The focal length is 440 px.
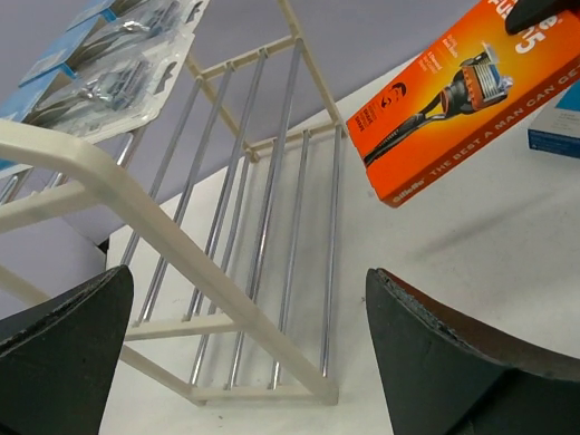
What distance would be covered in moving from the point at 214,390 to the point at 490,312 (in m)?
0.316

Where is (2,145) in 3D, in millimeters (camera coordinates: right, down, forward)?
(-146, -37, 213)

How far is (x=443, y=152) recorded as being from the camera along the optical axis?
0.330 meters

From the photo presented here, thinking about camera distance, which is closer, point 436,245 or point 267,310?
point 436,245

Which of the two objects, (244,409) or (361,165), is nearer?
(244,409)

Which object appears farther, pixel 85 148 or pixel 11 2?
pixel 11 2

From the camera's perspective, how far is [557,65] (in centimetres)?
28.9

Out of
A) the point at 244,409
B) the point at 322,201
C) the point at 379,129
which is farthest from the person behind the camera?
the point at 322,201

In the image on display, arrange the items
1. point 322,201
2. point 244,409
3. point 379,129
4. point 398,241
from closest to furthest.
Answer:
point 379,129 < point 244,409 < point 398,241 < point 322,201

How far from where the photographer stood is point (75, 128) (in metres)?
0.300

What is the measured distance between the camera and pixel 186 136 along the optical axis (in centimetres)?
79.1

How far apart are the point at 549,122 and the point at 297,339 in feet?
1.322

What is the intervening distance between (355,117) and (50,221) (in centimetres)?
63.0

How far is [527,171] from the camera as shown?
21.70 inches

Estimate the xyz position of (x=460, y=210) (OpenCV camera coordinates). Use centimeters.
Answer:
(21.1, -0.9, 55.7)

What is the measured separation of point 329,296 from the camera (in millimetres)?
555

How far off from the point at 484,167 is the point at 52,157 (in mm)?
523

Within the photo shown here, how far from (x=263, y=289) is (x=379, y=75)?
0.461 metres

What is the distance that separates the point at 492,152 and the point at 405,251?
0.183 meters

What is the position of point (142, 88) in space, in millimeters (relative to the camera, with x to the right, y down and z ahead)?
(-99, -86, 288)

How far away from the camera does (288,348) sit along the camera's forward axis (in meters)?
0.386

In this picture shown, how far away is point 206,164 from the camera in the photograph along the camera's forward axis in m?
0.839

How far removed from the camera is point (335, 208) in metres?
0.645
